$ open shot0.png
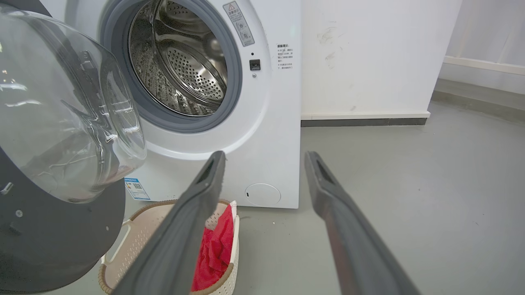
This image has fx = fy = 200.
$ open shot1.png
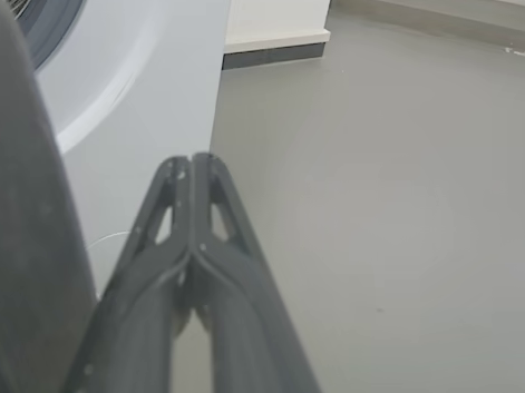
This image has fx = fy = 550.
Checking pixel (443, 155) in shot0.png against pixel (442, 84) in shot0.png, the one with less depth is pixel (443, 155) in shot0.png.
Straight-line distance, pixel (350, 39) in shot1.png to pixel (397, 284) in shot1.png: 35 in.
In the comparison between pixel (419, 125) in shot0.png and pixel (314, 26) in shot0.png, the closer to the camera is pixel (314, 26) in shot0.png.
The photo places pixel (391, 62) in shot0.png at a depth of 35 in.
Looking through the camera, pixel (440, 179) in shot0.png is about 29 in away.
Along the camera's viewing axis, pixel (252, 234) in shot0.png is 25 in out.
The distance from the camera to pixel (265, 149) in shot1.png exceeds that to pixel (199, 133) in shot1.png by 18 in.
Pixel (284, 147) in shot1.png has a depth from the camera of 42 in.
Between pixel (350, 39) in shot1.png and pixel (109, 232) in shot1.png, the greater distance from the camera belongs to pixel (350, 39) in shot1.png.
